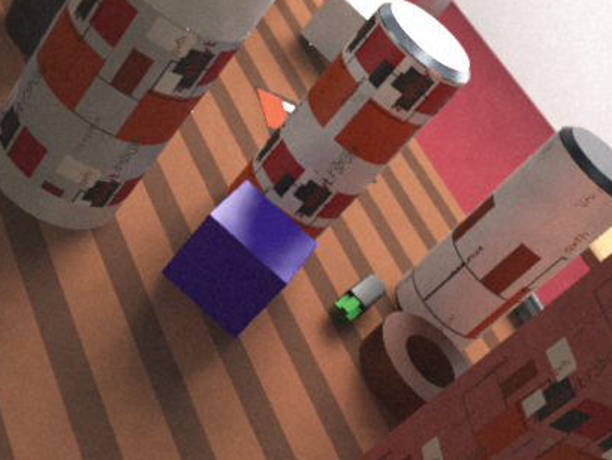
the cube at (338,20) camera distance (inches): 27
closer one (the plug at (358,300), the block at (240,258)): block
more distant of the spot at pixel (569,459) / the spot at pixel (382,75): spot at pixel (382,75)
